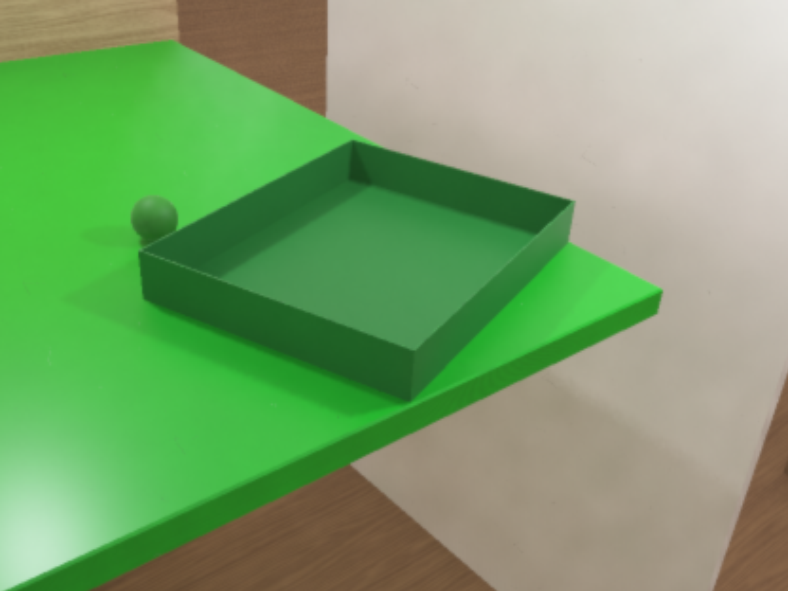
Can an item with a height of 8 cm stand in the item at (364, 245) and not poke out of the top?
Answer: no
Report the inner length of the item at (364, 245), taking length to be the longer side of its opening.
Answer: approx. 32 cm
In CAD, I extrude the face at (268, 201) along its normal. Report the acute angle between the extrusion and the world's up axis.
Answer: approx. 90°
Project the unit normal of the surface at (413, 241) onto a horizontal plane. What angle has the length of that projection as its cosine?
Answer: approx. 90°
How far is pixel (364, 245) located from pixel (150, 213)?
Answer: approx. 20 cm
